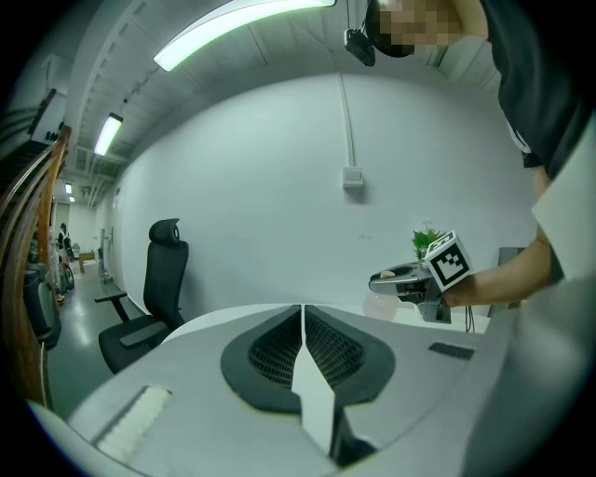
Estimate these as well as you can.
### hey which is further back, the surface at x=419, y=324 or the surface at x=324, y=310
The surface at x=419, y=324

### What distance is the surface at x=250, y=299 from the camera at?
0.719 m

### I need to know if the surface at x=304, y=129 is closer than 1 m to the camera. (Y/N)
Y

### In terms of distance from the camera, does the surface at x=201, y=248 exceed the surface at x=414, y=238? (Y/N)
Y

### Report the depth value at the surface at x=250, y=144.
0.728 m

